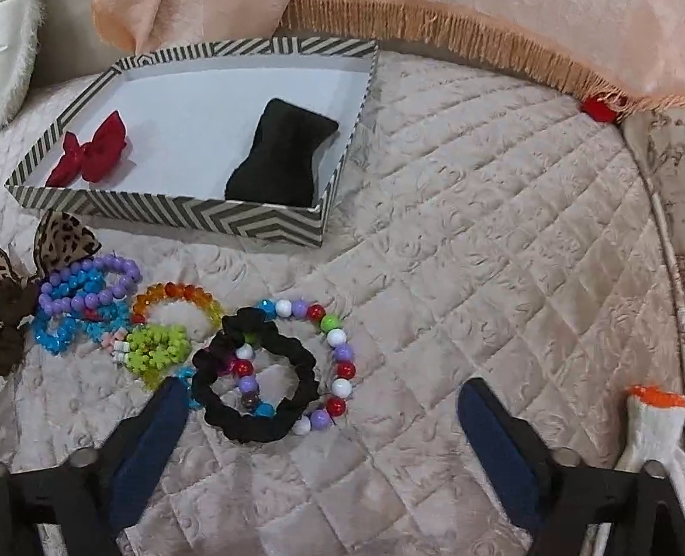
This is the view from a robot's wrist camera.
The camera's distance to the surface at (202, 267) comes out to 21.4 cm.
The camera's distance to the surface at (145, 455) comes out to 7.2 cm.
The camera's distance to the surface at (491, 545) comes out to 12.8 cm.
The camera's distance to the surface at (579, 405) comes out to 16.2 cm.
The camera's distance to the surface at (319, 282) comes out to 20.7 cm.
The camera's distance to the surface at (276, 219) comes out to 19.8 cm.
